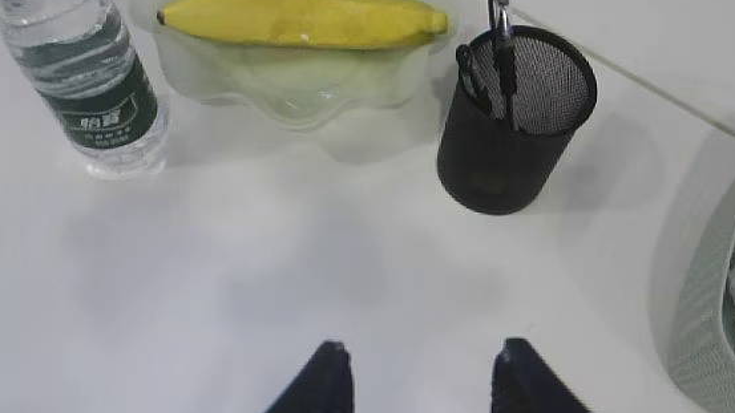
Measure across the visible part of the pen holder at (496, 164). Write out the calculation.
True size ~ 12.4 cm
Edge pixels: (486, 213), (546, 31)
Size in the image = sqrt((546 - 486)**2 + (213 - 31)**2) = 192 px
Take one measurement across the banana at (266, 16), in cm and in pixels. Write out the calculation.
True size ~ 19.5 cm
Edge pixels: (158, 12), (447, 25)
Size in the image = sqrt((447 - 158)**2 + (25 - 12)**2) = 289 px
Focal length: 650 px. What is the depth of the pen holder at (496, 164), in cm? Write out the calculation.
Distance from the camera = focal length * true size / size in the image = 650 * 12.4 / 192 = 42.0 cm
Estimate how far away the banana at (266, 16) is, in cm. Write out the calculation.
Distance from the camera = focal length * true size / size in the image = 650 * 19.5 / 289 = 43.9 cm
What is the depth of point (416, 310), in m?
0.42
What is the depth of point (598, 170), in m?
0.48
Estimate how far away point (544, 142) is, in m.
0.37
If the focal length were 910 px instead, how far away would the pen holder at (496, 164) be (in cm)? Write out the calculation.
Distance from the camera = focal length * true size / size in the image = 910 * 12.4 / 192 = 58.8 cm
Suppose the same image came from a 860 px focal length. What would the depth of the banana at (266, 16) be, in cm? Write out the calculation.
Distance from the camera = focal length * true size / size in the image = 860 * 19.5 / 289 = 58.0 cm
